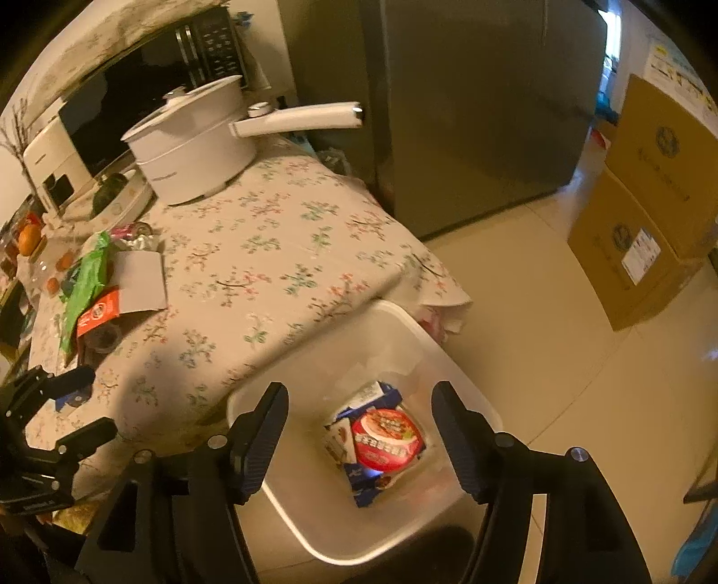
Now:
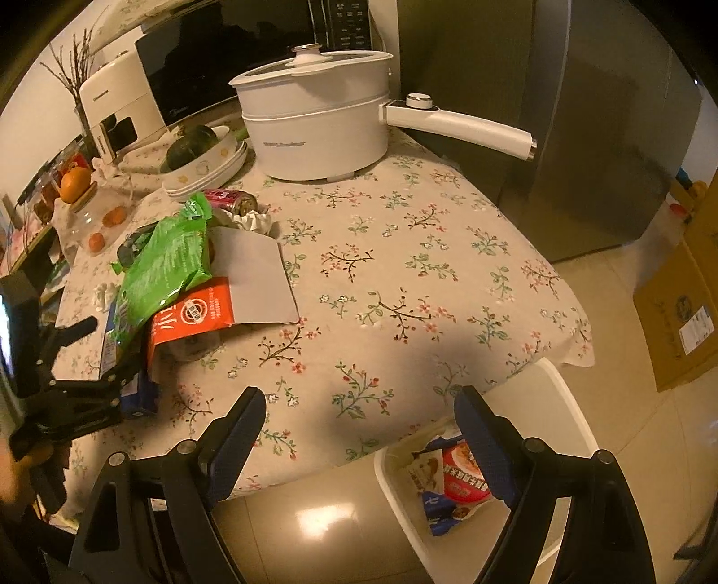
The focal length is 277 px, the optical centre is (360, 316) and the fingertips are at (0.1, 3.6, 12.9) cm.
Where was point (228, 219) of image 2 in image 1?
[124, 245]
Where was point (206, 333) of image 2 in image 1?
[107, 325]
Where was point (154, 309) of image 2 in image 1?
[78, 316]
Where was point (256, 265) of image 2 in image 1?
[139, 273]
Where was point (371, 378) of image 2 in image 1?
[202, 337]
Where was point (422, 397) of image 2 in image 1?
[236, 346]
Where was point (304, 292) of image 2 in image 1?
[173, 286]
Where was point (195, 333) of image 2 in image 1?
[98, 325]
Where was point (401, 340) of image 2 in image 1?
[227, 305]
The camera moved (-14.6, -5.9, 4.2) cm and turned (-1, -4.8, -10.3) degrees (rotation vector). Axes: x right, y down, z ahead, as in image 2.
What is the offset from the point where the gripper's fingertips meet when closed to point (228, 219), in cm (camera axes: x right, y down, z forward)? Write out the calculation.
In image 1: (124, 245)
Lens distortion: too large to triangulate
Depth by eye: about 25.6 cm
Right of the camera: about -13.9 cm
Down from the camera: about -10.2 cm
Offset = (right, down, depth) - fingertips = (-13.9, -10.2, 25.6) - (0.1, 3.6, 12.9) = (-14.0, -13.8, 12.7) cm
Between the fingers? no
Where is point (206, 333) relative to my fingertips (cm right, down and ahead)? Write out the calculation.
In image 1: (107, 325)
Lens distortion: too large to triangulate
Depth by eye: about 22.1 cm
Right of the camera: about -13.9 cm
Down from the camera: about 1.5 cm
Offset = (right, down, depth) - fingertips = (-13.9, 1.5, 22.1) - (0.1, 3.6, 12.9) = (-14.0, -2.1, 9.2) cm
Between the fingers? no
